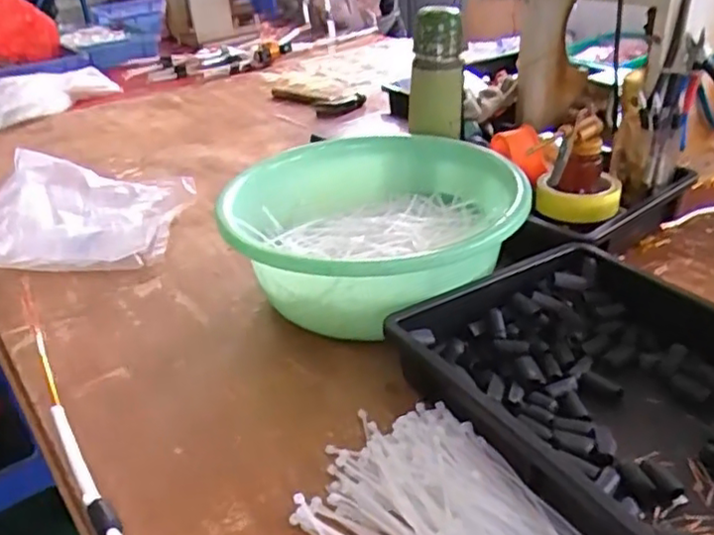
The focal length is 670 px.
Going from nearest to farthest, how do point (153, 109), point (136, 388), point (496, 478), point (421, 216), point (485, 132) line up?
point (496, 478)
point (136, 388)
point (421, 216)
point (485, 132)
point (153, 109)

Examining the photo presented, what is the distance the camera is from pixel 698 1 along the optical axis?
826 millimetres

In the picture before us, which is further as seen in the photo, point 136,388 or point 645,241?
point 645,241

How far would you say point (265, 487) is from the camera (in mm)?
505

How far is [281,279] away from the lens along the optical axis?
1.949 ft

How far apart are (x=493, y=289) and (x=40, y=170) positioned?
57.8cm

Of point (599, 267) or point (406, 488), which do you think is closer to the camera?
point (406, 488)

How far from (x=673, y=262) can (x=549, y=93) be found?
1.501ft

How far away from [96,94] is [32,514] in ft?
2.81

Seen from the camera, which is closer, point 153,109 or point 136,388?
point 136,388

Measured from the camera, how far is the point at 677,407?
21.88 inches

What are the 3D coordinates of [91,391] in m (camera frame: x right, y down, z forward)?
(-0.240, 0.112, 0.606)

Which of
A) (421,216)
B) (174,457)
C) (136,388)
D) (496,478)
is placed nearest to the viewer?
(496,478)

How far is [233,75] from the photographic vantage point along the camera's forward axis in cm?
156.0

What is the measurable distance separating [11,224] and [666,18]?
823 millimetres

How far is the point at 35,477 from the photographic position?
49.41 inches

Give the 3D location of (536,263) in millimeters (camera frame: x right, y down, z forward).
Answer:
(177, -4, 663)

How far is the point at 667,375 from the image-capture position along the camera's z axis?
580 millimetres

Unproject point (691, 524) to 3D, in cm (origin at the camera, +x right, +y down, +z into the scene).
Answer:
(22.4, 17.2, 45.2)

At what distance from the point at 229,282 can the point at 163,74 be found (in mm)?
909

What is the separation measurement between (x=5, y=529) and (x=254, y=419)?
94.2 cm

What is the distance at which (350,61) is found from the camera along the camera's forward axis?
5.058 ft

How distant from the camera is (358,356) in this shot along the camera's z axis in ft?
2.11
